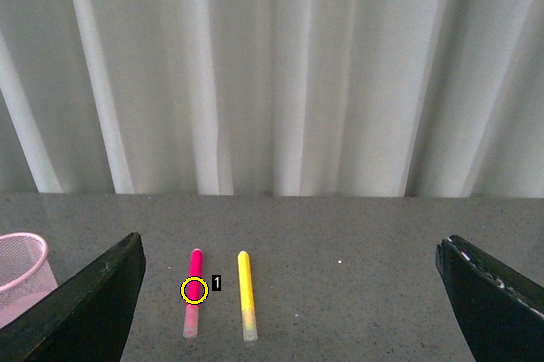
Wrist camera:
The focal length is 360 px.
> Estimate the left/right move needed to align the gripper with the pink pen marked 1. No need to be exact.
Left by 9 cm.
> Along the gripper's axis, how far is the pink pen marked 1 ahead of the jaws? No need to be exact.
23 cm.
